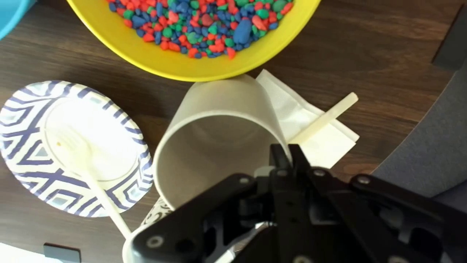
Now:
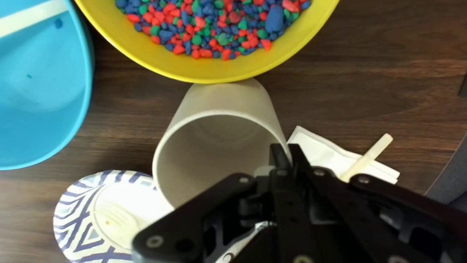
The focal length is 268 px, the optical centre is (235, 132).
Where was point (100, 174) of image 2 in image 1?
[48, 83]
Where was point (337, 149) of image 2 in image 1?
[300, 101]
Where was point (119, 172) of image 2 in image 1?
[68, 84]
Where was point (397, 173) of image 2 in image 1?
[357, 136]
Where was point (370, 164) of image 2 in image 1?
[331, 122]
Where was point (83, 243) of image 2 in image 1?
[29, 158]
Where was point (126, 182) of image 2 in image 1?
[74, 96]
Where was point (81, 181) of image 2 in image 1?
[27, 87]
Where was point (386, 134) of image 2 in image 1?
[352, 93]
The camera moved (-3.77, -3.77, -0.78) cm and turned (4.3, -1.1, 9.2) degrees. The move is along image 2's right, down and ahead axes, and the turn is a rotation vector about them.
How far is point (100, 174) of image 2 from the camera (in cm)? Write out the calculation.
In image 1: (48, 83)
Lens distortion: small
With the camera's turn undone = (48, 83) rotated by (-4.3, 1.1, -9.2) degrees = (53, 133)
Disparity in x = 53 − 100 = -47 px
Pixels from centre = 53 − 235 = -182 px
Depth = (focal length × move right − pixels from centre × move ahead) / disparity = (268 × (-3.77) − (-182) × (-0.78)) / (-47) = (-1010.36 − 141.96) / (-47) = -1152.32 / (-47) = 24.5 cm
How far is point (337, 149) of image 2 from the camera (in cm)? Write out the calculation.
In image 1: (300, 101)
Lens distortion: small
With the camera's turn undone = (300, 101) rotated by (-4.3, 1.1, -9.2) degrees = (301, 111)
Disparity in y = 111 − 149 = -38 px
Pixels from centre = 111 − 132 = -21 px
Depth = (focal length × move down − pixels from centre × move ahead) / disparity = (268 × (-3.77) − (-21) × (-0.78)) / (-38) = (-1010.36 − 16.38) / (-38) = -1026.74 / (-38) = 27.0 cm
